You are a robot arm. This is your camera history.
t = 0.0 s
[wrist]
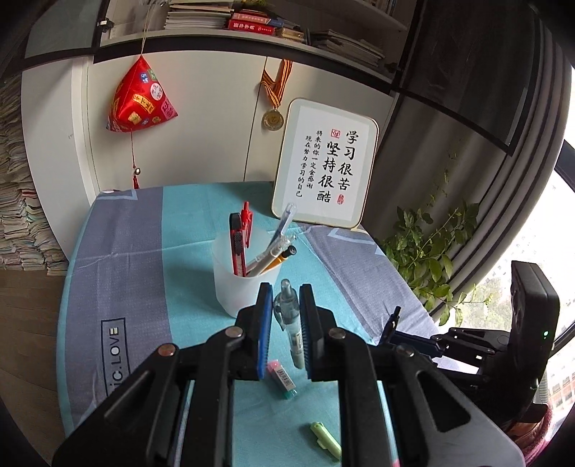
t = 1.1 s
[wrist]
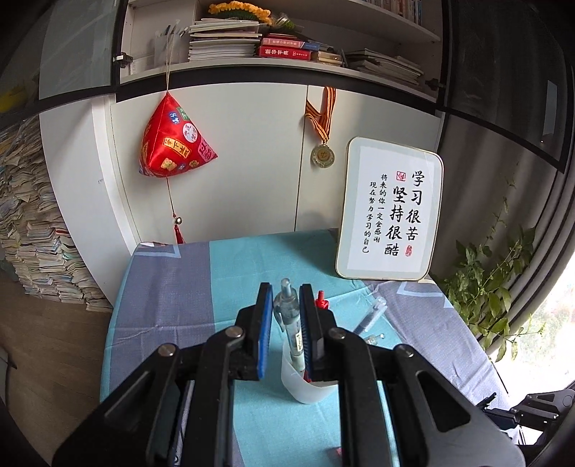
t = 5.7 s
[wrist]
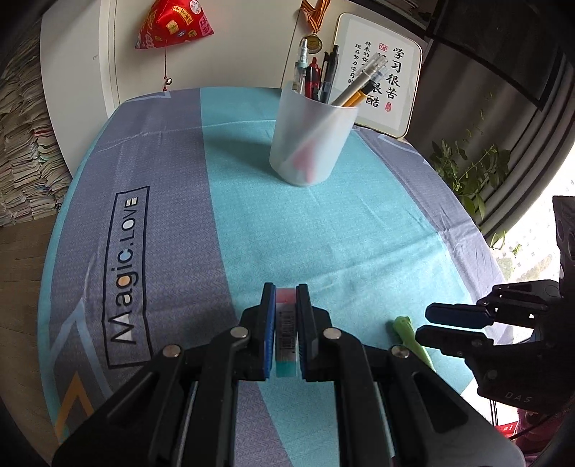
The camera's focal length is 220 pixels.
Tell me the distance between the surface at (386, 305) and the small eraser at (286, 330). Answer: ~0.106 m
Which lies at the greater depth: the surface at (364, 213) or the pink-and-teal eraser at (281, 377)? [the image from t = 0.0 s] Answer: the surface at (364, 213)
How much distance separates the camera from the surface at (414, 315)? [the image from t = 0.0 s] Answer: ~0.321 m
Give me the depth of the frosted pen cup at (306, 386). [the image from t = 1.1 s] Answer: ~0.157 m
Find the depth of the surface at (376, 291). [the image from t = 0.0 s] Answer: ~0.351 m
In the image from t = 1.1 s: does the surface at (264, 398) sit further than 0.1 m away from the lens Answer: yes
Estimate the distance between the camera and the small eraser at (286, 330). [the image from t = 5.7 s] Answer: ~0.105 m
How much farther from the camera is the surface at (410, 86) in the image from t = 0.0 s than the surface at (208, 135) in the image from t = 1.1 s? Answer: 0.131 m
